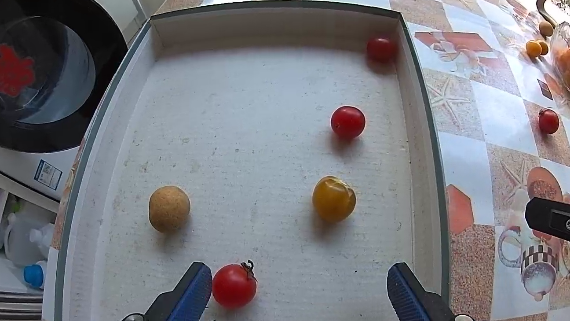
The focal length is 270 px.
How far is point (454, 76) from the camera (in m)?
0.187
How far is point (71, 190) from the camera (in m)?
0.122
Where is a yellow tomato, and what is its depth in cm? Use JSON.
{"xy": [334, 199], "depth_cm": 13.1}
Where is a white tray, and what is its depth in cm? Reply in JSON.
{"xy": [219, 105], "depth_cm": 17.3}
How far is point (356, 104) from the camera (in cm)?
17.3
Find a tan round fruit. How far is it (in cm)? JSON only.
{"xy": [168, 212], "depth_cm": 12.8}
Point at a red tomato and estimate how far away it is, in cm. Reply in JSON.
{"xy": [234, 286], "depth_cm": 11.9}
